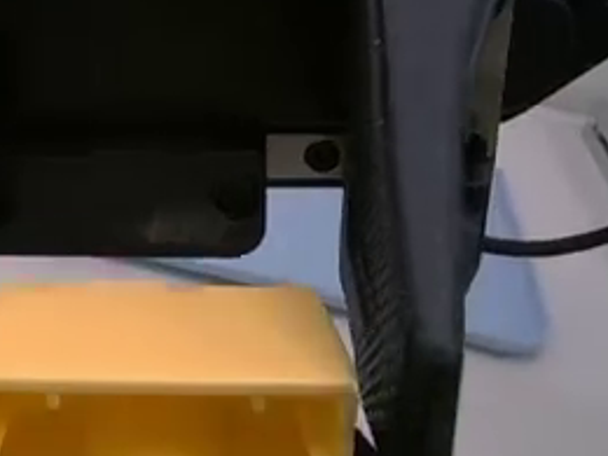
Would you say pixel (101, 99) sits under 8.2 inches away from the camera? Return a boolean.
true

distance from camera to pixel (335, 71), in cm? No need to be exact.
Looks like 14 centimeters.

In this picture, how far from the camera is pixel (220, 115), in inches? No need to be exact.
About 6 inches from the camera.

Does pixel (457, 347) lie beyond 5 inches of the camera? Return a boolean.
false

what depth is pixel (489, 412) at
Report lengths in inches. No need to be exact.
That's 22 inches.

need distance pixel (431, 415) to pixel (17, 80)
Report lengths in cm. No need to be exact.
About 9 centimeters, straight-line.

